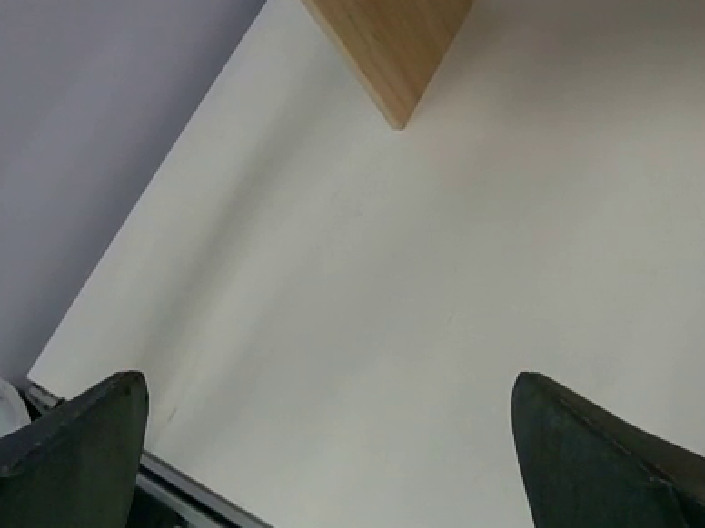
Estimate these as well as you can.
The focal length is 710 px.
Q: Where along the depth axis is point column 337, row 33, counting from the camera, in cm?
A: about 65.0 cm
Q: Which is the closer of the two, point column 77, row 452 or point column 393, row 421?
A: point column 77, row 452
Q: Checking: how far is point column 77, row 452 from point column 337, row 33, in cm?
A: about 59.3 cm
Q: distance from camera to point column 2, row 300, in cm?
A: about 87.6 cm
